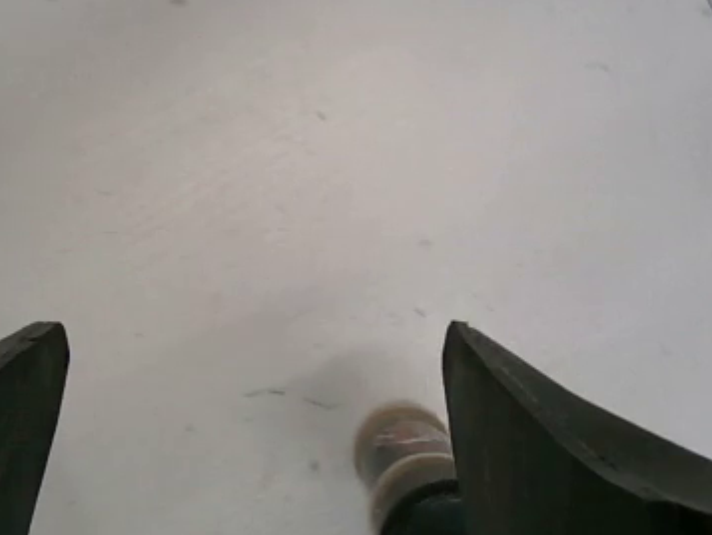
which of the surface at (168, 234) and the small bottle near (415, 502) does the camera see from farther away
Probably the surface at (168, 234).
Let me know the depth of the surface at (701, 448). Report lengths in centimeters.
Somewhere near 32.8 centimeters.
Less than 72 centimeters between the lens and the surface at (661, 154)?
Yep
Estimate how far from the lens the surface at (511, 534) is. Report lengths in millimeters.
It's about 109 millimeters away.
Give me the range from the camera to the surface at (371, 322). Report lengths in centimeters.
Estimated at 31.1 centimeters.
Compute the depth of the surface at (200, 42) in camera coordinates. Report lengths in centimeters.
Maybe 29.6 centimeters.
